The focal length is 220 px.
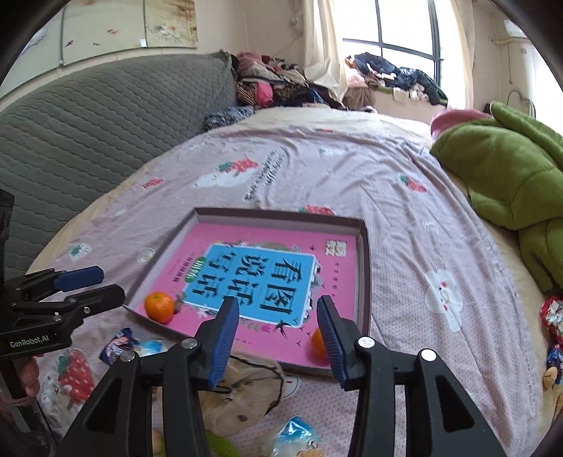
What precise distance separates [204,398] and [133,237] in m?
0.365

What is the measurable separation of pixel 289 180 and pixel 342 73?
2198 millimetres

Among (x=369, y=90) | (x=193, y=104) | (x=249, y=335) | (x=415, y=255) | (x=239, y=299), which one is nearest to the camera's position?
(x=249, y=335)

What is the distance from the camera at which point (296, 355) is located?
204 millimetres

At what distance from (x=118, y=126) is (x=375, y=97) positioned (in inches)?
101.17

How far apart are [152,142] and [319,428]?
1.125 metres

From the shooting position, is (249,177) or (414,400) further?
(249,177)

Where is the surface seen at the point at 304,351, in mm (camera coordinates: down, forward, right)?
(110, 206, 26)

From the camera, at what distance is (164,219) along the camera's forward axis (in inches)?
16.13

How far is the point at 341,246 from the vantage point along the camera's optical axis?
0.311m

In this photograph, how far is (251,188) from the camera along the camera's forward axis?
1.518ft

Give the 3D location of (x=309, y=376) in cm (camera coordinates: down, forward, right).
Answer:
(13.0, 18.6, 2.9)

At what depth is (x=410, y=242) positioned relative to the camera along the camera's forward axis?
1.011 feet

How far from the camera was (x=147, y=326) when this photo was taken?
0.236m

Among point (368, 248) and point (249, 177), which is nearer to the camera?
point (368, 248)

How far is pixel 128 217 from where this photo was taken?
1.422ft

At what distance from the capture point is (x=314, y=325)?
8.95 inches

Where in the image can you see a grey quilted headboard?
[88, 123]
